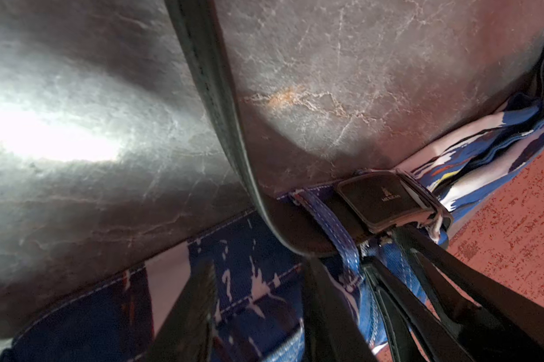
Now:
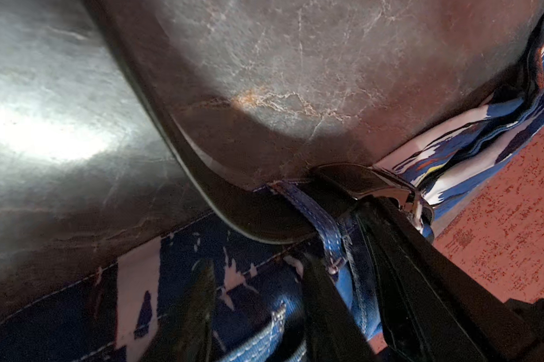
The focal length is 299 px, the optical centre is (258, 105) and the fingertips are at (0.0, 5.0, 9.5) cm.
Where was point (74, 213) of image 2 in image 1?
[115, 205]
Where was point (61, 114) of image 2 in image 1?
[117, 102]
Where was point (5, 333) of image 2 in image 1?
[37, 331]
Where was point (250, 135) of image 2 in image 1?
[284, 133]
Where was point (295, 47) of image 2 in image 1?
[334, 47]
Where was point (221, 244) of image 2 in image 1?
[248, 253]
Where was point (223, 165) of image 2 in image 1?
[255, 163]
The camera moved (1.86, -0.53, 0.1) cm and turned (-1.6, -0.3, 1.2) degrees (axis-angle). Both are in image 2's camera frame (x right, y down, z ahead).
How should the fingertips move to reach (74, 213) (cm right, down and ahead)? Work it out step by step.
Match in image 1: (115, 205)
Lens distortion: small
With the camera's turn undone = (115, 205) rotated by (1.6, 0.3, -1.2) degrees = (120, 198)
Shift in x = 120 − 74 = 46 px
Pixels from centre = 120 − 258 = -138 px
Depth = (focal length × move right − pixels from centre × move ahead) / shift = (299 × 1.86 − (-138) × 0.1) / 46 = (556.14 − (-13.8)) / 46 = 569.94 / 46 = 12.4 cm
Right of the camera ≈ -7.6 cm
Down from the camera ≈ 4.2 cm
Offset = (right, down, depth) − fingertips = (-7.6, 4.2, 12.4) − (0.0, 5.0, 9.5) = (-7.6, -0.8, 2.9) cm
If I closed now, would that point be between the fingertips? no
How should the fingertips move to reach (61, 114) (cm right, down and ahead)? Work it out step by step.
Match in image 1: (117, 102)
Lens distortion: small
With the camera's turn undone = (117, 102) rotated by (1.6, 0.3, -1.2) degrees = (119, 97)
Shift in x = 119 − 61 = 58 px
Pixels from centre = 119 − 258 = -139 px
Depth = (focal length × move right − pixels from centre × move ahead) / shift = (299 × 1.86 − (-139) × 0.1) / 58 = (556.14 − (-13.9)) / 58 = 570.04 / 58 = 9.8 cm
Right of the camera = (x − centre x) × depth / focal length = (61 − 258) × 9.8 / 299 = -6.5 cm
Down from the camera = (y − centre y) × depth / focal length = (114 − 105) × 9.8 / 299 = 0.3 cm
Offset = (right, down, depth) − fingertips = (-6.5, 0.3, 9.8) − (0.0, 5.0, 9.5) = (-6.5, -4.7, 0.3) cm
If I closed now, would that point be between the fingertips? no
